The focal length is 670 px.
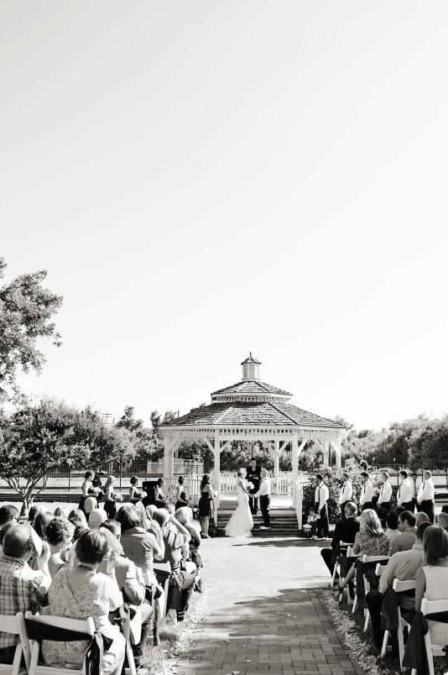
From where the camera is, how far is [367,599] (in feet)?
24.2

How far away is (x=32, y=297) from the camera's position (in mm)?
26536

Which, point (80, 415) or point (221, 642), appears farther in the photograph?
point (80, 415)

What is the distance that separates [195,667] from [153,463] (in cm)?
3691

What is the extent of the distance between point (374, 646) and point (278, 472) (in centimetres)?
1765

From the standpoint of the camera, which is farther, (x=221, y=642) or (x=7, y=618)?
(x=221, y=642)

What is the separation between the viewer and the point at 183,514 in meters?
10.4

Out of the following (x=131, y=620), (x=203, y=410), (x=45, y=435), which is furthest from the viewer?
(x=45, y=435)

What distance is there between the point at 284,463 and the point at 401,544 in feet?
111

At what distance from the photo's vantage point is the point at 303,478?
24.5m

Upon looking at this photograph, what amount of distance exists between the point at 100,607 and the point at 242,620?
439cm

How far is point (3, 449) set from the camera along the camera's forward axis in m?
28.4

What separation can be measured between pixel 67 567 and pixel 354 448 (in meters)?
54.8

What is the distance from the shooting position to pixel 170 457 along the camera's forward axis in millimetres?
23046

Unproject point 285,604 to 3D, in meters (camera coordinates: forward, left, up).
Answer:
(10.13, -0.93, -3.99)

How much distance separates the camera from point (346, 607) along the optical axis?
9.85 meters

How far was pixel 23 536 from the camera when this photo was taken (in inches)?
209

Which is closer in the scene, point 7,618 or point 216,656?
point 7,618

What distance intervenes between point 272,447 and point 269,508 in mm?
19559

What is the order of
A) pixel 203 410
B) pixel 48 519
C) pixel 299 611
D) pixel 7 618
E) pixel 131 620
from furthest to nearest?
1. pixel 203 410
2. pixel 299 611
3. pixel 48 519
4. pixel 131 620
5. pixel 7 618

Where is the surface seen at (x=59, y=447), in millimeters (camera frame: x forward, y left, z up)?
(29666, 7124, -4772)

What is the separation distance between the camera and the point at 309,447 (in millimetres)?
44332

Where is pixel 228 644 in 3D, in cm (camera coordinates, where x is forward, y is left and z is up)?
(774, -6, -349)
